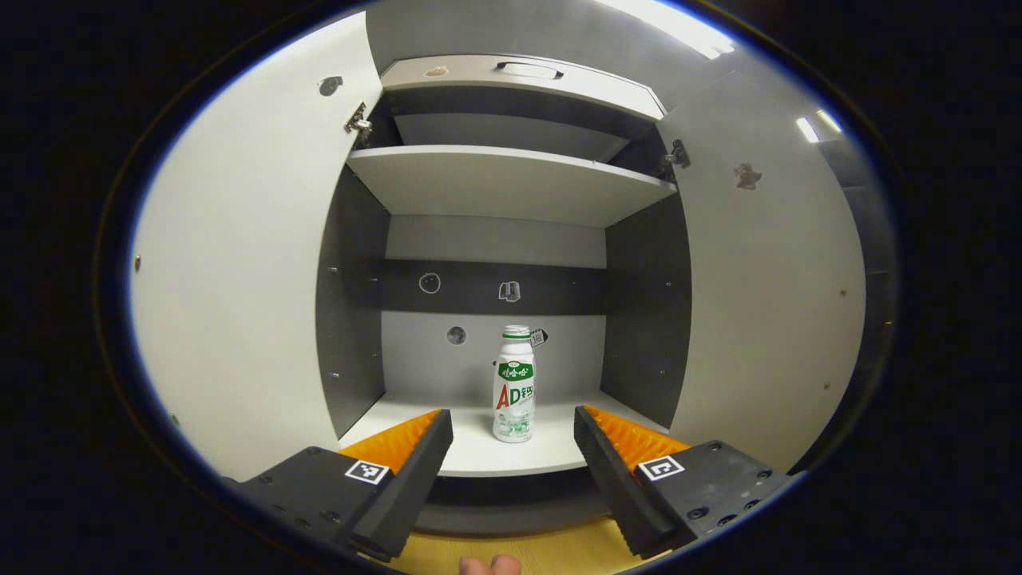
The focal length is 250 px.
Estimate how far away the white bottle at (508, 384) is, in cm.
35.5
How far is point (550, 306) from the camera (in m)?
0.588
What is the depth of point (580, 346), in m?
0.593
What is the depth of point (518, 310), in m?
0.574
